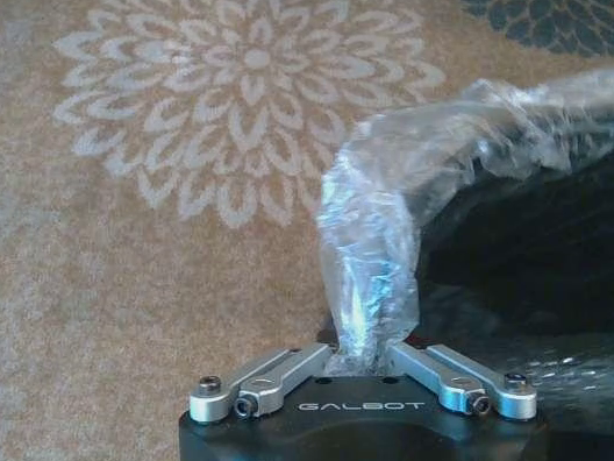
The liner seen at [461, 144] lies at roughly 7 in from the camera.
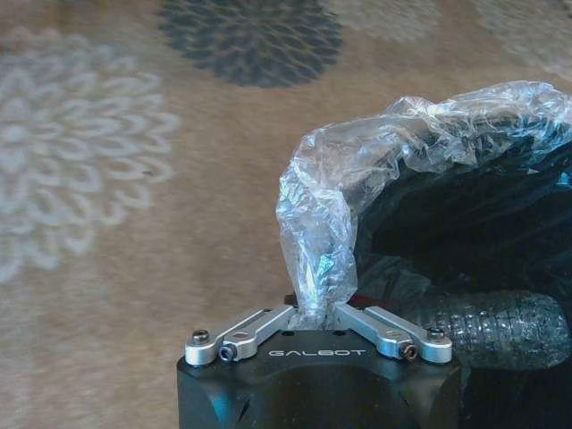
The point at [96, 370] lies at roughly 16 in from the camera.
